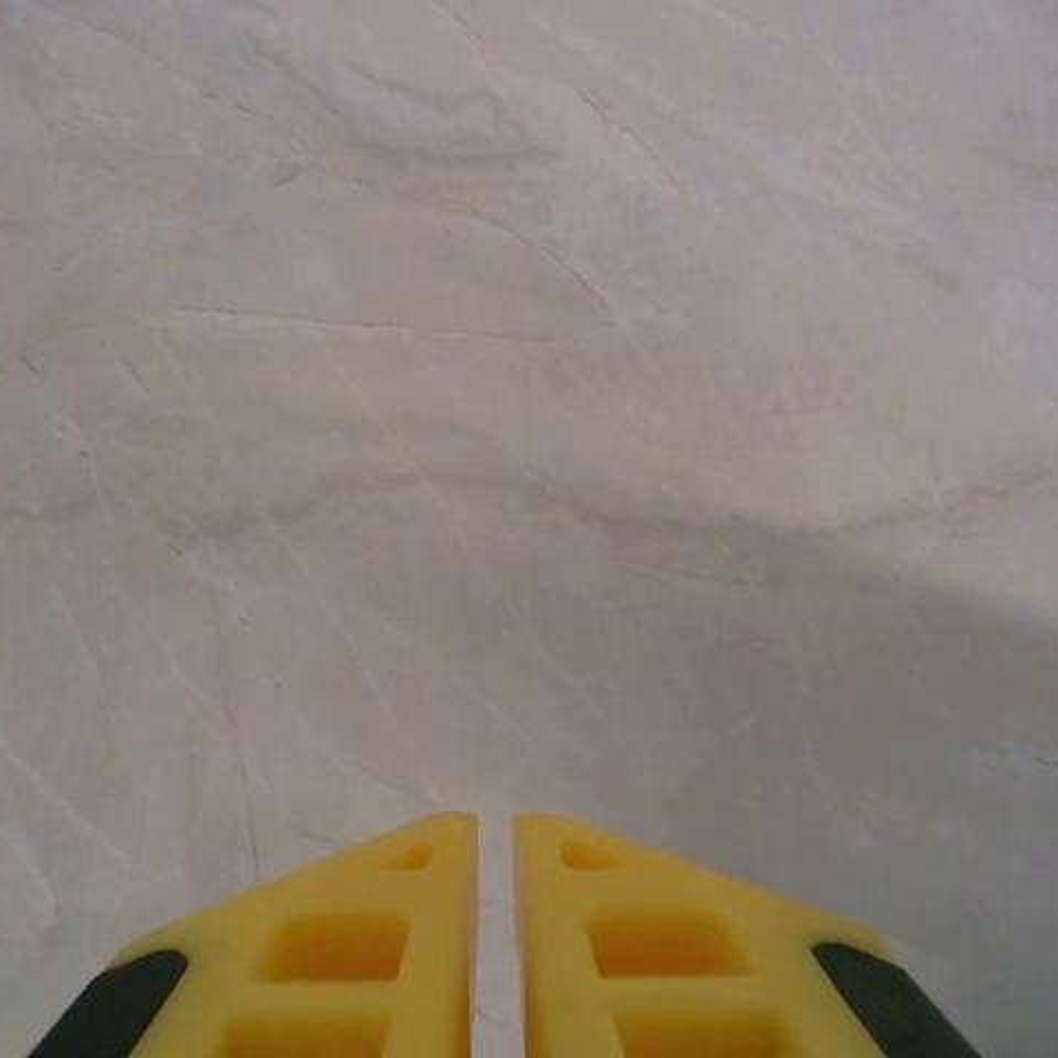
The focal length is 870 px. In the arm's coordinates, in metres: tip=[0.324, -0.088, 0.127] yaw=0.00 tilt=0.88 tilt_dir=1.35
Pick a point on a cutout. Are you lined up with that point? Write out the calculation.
Cutout: pixel (314, 946)
Where the gripper would land if it went straight down: (367, 874)
Gap right in the picture ≈ -0.020 m
Gap up in the picture ≈ -0.007 m
Picture right, in the arm's axes = (cos(yaw), sin(yaw)) = (cos(0.00), sin(0.00)) = (1.000, 0.000)
Picture up, in the arm's axes = (-sin(yaw), cos(yaw)) = (0.000, 1.000)
Move = gap right · picture right + gap up · picture up = -0.020 · (1.000, 0.000) + (-0.007) · (0.000, 1.000) = (-0.020, -0.007) m
Goal = tip + move = (0.324, -0.088) + (-0.020, -0.007) = (0.304, -0.095) m
Distance to move = √((-0.020)² + (-0.007)²) = 0.021 m
Lined up (within 0.02 m)? 0.021 ≥ 0.02, so no
